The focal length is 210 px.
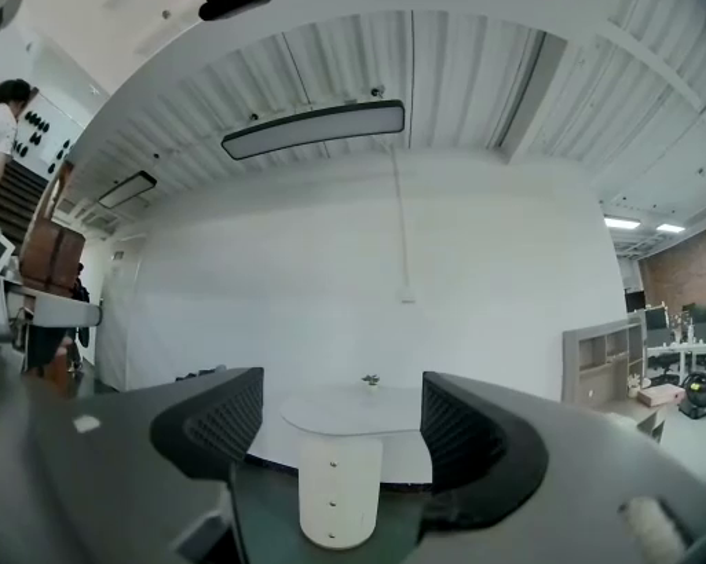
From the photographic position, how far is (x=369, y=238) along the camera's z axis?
1345mm

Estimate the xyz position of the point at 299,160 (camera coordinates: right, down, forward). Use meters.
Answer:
(-0.455, -1.057, 1.591)

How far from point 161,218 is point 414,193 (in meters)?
2.69

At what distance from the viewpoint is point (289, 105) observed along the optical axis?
1074 mm

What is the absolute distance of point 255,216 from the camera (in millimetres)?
1535

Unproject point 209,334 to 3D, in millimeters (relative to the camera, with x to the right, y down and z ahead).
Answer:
(-1088, 418, 1360)

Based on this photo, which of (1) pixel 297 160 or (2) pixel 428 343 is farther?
(1) pixel 297 160

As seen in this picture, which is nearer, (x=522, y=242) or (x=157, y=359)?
(x=522, y=242)

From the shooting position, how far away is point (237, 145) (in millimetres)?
1004

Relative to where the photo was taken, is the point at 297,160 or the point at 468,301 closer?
the point at 468,301

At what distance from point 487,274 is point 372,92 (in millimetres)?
1329

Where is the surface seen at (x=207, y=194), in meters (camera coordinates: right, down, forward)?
(-1.473, -0.884, 1.712)

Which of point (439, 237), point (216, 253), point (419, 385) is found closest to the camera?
point (419, 385)

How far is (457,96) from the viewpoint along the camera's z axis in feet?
3.17

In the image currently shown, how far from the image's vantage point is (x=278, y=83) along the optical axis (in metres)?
0.91

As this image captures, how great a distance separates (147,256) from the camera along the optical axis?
1.69m

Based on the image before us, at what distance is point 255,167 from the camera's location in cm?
163.6

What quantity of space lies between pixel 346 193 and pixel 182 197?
191.1 centimetres

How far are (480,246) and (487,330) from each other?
1.722ft

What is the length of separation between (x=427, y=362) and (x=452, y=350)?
16.1 centimetres

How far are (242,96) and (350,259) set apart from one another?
52.02 inches

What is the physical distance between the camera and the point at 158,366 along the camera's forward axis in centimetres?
136.6

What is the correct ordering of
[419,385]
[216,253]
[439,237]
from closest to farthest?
[419,385]
[439,237]
[216,253]
